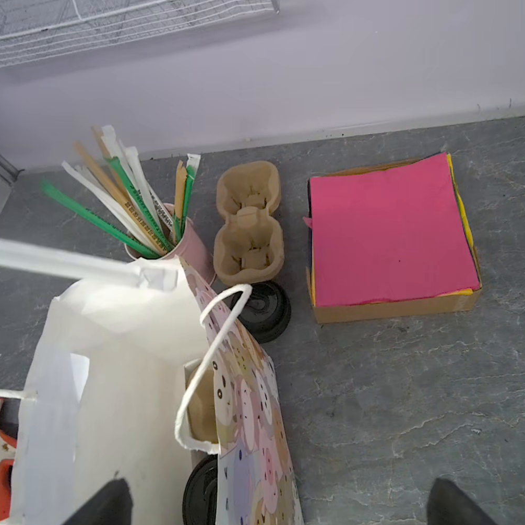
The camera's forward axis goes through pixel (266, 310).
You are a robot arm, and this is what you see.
From the spot where the gripper fingertips meet, where is the loose black lid? I want three numbers in cm, along the camera axes x right, y down, z forward.
(-2.0, -4.2, 40.8)

